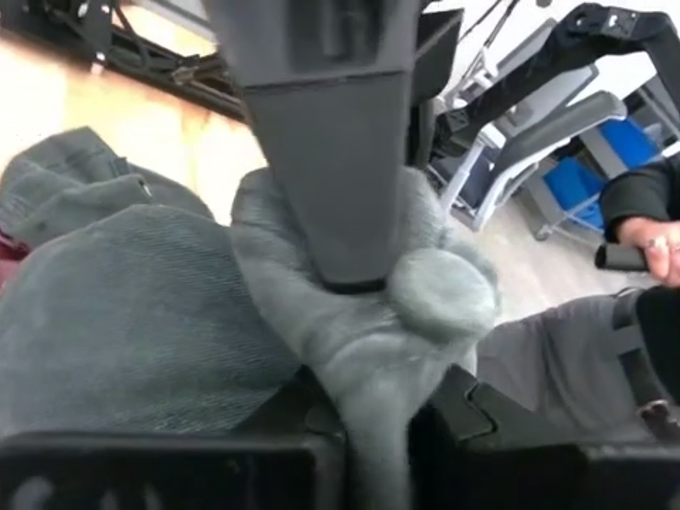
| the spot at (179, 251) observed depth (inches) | 4.3 |
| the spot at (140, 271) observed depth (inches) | 4.2 |
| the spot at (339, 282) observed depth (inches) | 3.1 |
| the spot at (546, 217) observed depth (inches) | 138.0 |
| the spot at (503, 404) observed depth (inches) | 2.6 |
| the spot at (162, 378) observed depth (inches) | 3.8 |
